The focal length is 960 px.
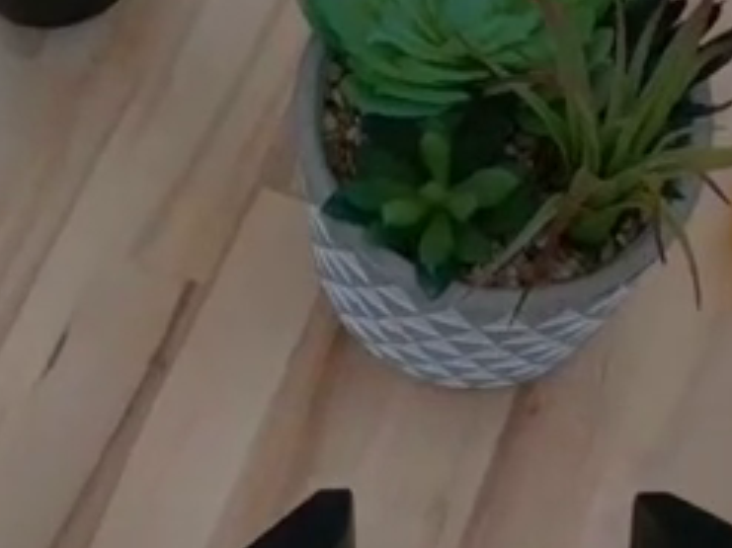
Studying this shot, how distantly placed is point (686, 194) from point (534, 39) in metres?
0.062

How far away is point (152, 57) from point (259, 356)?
147mm

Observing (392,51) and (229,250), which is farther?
(229,250)

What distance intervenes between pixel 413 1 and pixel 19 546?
0.837 feet

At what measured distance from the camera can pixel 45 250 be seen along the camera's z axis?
414 mm

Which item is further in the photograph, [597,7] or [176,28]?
[176,28]

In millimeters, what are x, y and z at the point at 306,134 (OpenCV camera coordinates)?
(-18, -42, 300)

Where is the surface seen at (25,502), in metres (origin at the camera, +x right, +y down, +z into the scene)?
(-0.135, 0.091, 0.379)

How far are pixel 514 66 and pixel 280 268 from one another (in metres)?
0.173

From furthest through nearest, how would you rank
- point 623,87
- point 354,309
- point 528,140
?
point 354,309
point 528,140
point 623,87

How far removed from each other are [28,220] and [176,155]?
0.225 ft

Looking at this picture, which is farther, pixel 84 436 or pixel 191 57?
pixel 191 57

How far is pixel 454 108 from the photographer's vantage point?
0.894 ft

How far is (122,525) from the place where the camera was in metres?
0.376

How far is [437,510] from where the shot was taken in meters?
0.377

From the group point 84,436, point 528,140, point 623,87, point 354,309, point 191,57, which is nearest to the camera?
point 623,87

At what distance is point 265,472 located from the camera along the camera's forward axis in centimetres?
38.2

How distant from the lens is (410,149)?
278 mm

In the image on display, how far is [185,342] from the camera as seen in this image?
0.401 meters

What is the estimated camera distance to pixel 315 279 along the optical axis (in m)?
0.409

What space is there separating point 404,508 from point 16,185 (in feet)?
0.709

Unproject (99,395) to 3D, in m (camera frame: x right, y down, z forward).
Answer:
(-0.109, 0.050, 0.394)

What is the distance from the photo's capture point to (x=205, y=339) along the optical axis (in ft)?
1.315
